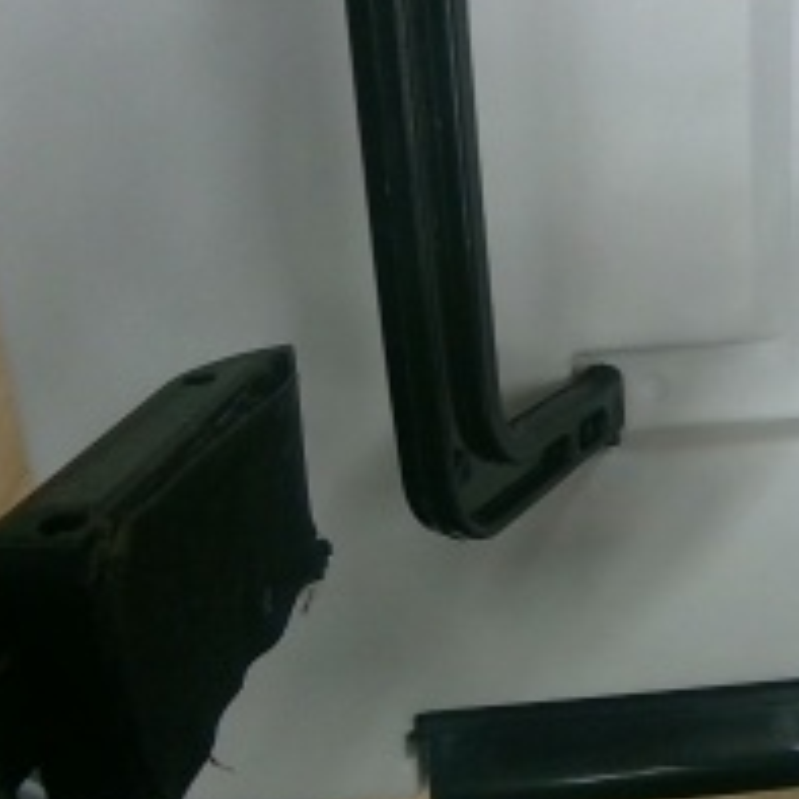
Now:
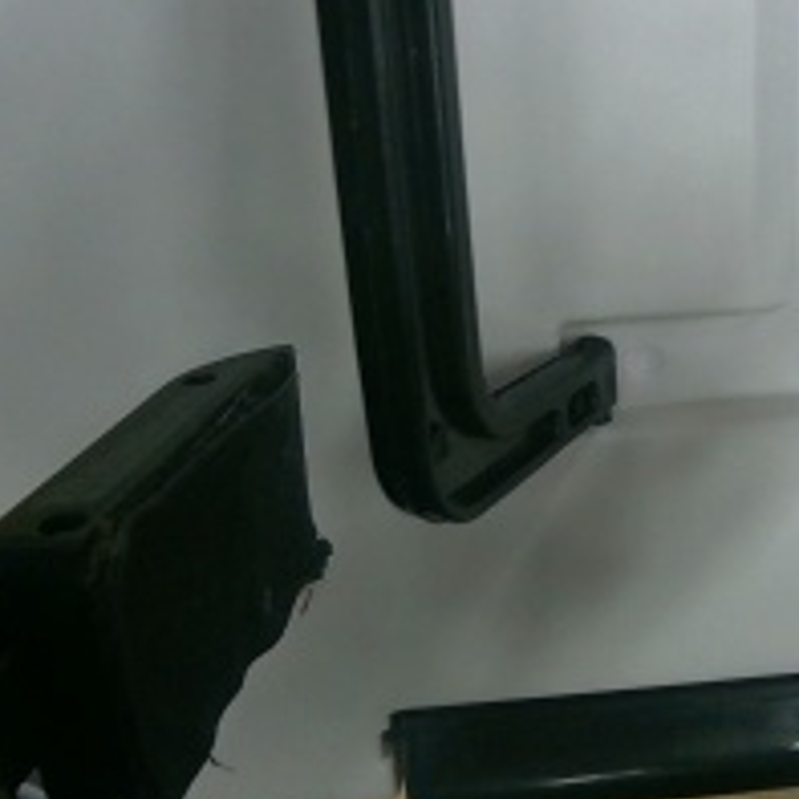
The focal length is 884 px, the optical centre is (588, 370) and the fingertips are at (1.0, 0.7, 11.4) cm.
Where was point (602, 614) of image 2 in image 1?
[612, 622]
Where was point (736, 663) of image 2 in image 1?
[738, 668]
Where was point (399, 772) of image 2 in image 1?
[423, 771]
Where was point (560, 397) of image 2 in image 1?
[571, 423]
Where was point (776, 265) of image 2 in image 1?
[772, 298]
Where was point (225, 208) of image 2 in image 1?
[265, 240]
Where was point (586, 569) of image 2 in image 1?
[597, 580]
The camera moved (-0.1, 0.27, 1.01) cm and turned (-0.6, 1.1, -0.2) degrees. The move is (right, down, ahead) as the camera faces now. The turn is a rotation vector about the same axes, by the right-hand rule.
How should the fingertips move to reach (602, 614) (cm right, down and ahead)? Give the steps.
In image 1: (612, 622)
Lens distortion: small
Without the rotation = (612, 622) rotated by (0.6, -1.1, 0.2) degrees = (594, 612)
Shift in x = 594 − 602 = -8 px, too small to triangulate
Depth by eye ≈ 14.2 cm
Right of the camera = (x − centre x) × depth ÷ focal length = (602 − 588) × 14.2 ÷ 884 = 0.2 cm
Down from the camera = (y − centre y) × depth ÷ focal length = (614 − 370) × 14.2 ÷ 884 = 3.9 cm
Offset = (right, down, depth) − fingertips = (0.2, 3.9, 14.2) − (1.0, 0.7, 11.4) = (-0.8, 3.2, 2.8) cm
Would the fingertips close on that exact spot? no
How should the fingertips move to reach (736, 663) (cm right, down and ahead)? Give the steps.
In image 1: (738, 668)
Lens distortion: small, but the parallax is too slight for a reliable depth
Depth by eye ≈ 14.5 cm
Right of the camera = (x − centre x) × depth ÷ focal length = (736 − 588) × 14.5 ÷ 884 = 2.4 cm
Down from the camera = (y − centre y) × depth ÷ focal length = (663 − 370) × 14.5 ÷ 884 = 4.8 cm
Offset = (right, down, depth) − fingertips = (2.4, 4.8, 14.5) − (1.0, 0.7, 11.4) = (1.4, 4.1, 3.1) cm
Would the fingertips close on that exact spot? no
